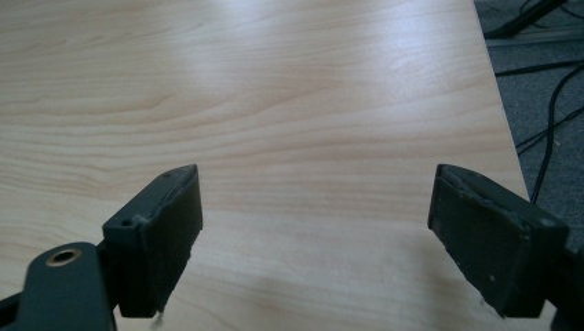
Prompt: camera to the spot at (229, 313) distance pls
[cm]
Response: around 11.3cm

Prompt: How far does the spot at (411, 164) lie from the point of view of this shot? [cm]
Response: around 13.6cm

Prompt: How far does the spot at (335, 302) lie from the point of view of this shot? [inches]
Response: around 4.3in

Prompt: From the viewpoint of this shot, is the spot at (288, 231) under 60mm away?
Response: no

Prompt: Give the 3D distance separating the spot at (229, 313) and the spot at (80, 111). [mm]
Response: around 202mm

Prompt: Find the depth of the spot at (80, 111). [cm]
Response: around 22.6cm

